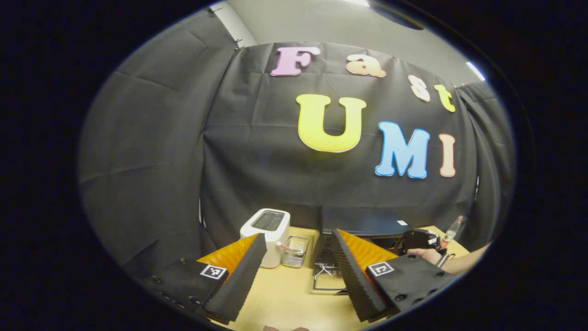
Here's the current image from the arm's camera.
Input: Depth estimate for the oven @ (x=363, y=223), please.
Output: 42.4 cm
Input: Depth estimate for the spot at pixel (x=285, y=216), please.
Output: 52.0 cm
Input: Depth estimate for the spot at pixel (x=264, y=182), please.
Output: 72.6 cm
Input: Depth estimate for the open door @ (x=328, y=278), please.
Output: 34.7 cm
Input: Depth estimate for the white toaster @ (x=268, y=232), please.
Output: 39.8 cm
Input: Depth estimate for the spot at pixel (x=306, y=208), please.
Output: 71.3 cm
